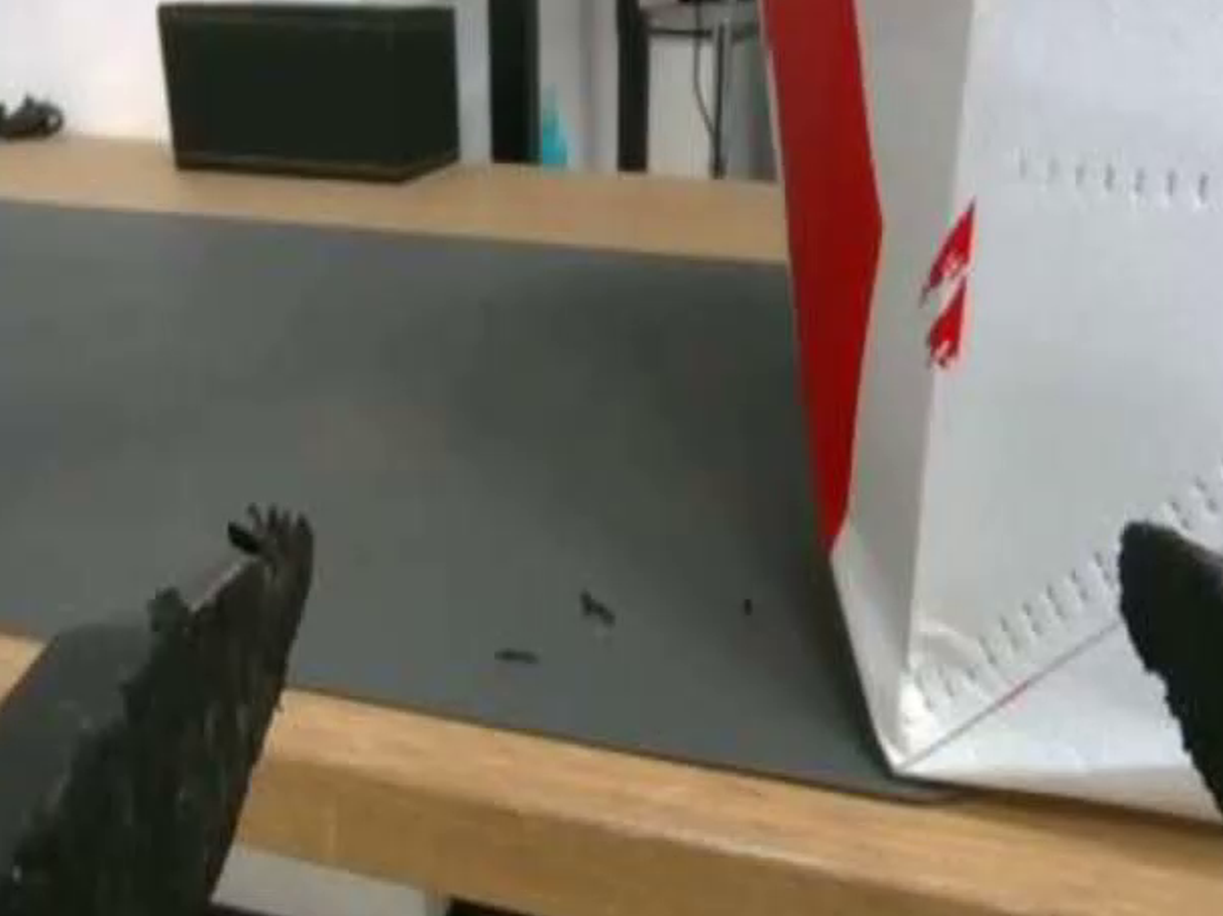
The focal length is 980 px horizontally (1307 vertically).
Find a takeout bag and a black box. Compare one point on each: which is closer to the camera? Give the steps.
Takeout bag: pixel (1195, 150), depth ≈ 17.7 cm
Black box: pixel (279, 89), depth ≈ 75.3 cm
Depths: 17.7 < 75.3
Answer: takeout bag
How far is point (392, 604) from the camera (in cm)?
28.0
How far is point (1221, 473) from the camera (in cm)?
19.0
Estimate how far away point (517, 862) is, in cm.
23.4
